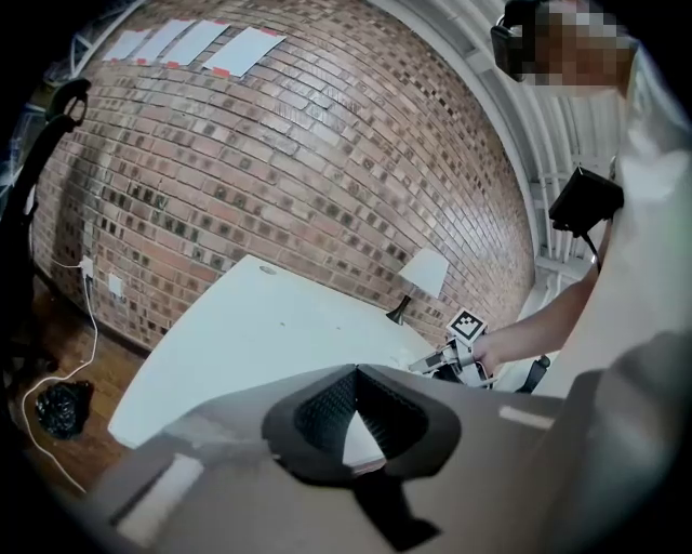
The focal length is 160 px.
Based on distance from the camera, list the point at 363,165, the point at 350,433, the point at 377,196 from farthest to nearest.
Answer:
the point at 377,196 > the point at 363,165 > the point at 350,433

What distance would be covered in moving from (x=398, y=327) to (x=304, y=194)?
0.66 meters

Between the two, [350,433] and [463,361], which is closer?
[350,433]

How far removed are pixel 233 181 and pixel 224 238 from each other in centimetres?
20.7

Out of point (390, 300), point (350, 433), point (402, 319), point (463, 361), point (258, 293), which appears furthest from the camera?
point (390, 300)

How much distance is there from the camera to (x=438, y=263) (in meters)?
0.66

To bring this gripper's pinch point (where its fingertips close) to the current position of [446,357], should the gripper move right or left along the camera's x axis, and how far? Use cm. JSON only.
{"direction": "right", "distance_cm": 19.0}

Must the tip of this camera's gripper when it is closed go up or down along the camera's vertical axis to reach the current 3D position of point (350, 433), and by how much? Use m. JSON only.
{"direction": "down", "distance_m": 0.125}

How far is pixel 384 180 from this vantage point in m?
0.63

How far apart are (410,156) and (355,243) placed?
496 mm

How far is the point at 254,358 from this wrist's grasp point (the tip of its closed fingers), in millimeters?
163

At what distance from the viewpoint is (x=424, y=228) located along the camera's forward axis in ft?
2.58

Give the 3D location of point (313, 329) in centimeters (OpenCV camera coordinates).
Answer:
(-8.1, 10.2, 33.5)

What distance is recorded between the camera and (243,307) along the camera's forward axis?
0.882ft

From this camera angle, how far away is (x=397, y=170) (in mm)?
631

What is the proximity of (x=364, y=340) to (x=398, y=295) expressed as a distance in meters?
0.52

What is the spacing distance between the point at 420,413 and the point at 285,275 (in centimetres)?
57.7

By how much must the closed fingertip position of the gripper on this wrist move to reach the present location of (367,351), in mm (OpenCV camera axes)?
(29, 109, 253)

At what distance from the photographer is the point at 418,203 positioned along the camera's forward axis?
2.377 feet

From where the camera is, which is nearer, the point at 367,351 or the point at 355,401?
the point at 355,401

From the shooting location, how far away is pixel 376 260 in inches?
29.63

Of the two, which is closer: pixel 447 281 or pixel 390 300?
pixel 390 300

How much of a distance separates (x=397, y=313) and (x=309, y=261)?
463 millimetres

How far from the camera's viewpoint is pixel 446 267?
2.204 feet

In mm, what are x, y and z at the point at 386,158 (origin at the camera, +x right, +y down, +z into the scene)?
(151, -528, 596)

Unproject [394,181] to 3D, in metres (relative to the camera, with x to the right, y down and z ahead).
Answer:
(0.189, -0.444, 0.644)

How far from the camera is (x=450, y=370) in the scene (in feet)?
0.96
